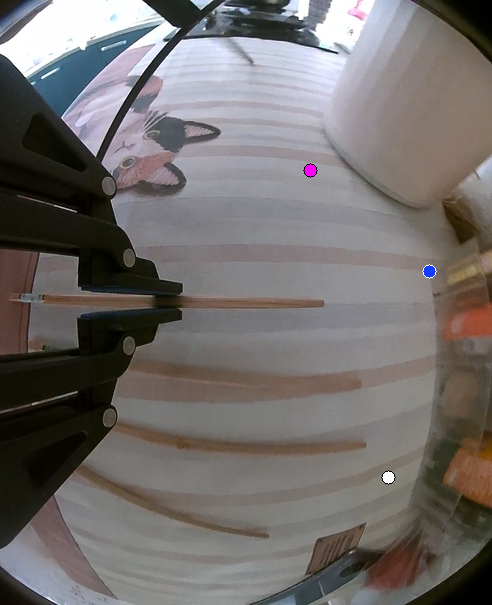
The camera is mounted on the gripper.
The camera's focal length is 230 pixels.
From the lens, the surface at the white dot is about 13.1 cm away.
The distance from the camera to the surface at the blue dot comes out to 15.4 cm.
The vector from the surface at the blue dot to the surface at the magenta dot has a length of 13.8 cm.
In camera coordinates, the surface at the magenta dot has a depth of 16.1 cm.
